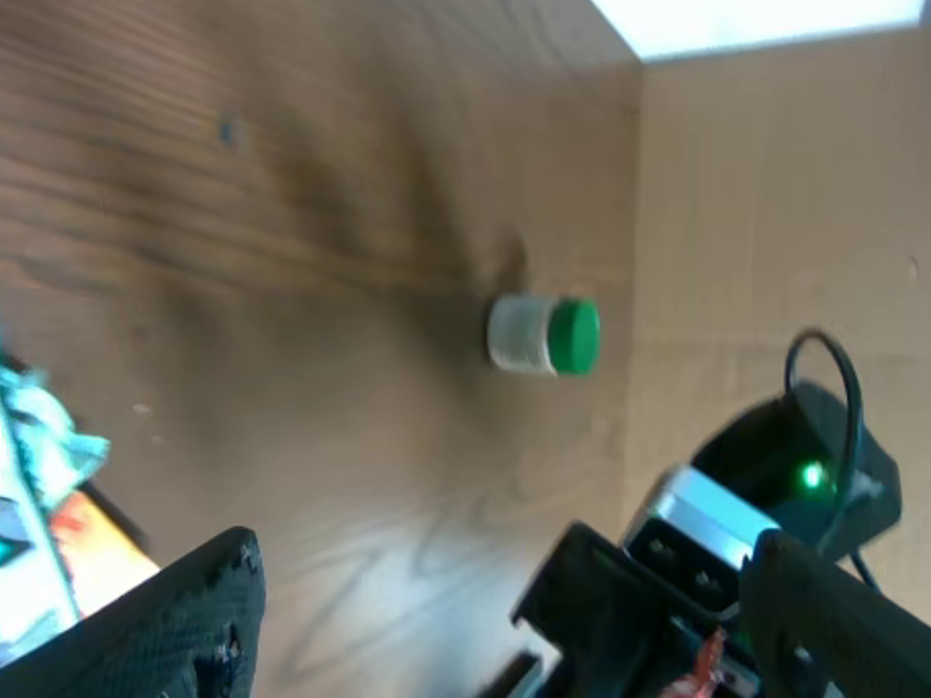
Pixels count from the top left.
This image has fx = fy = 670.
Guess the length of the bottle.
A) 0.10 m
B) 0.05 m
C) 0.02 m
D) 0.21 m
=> A
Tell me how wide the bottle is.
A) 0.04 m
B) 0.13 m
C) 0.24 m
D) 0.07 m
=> D
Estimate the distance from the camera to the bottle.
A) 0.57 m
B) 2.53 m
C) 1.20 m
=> A
